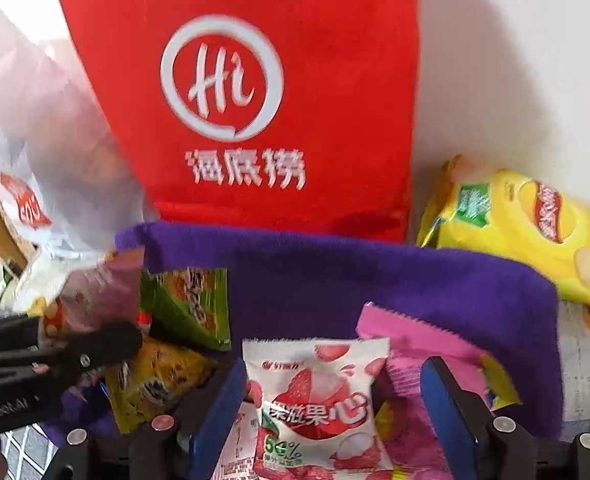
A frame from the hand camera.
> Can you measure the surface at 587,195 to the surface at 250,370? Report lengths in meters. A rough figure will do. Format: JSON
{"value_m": 0.37}
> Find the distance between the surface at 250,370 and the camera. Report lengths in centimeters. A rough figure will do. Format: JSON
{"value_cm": 14}
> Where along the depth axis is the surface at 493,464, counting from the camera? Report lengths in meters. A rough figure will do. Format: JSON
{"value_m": 0.05}
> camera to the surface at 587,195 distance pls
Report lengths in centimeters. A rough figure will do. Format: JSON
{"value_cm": 23}
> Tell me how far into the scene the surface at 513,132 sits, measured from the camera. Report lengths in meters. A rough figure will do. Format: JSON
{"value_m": 0.23}
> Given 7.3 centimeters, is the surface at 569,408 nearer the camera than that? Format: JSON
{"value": false}
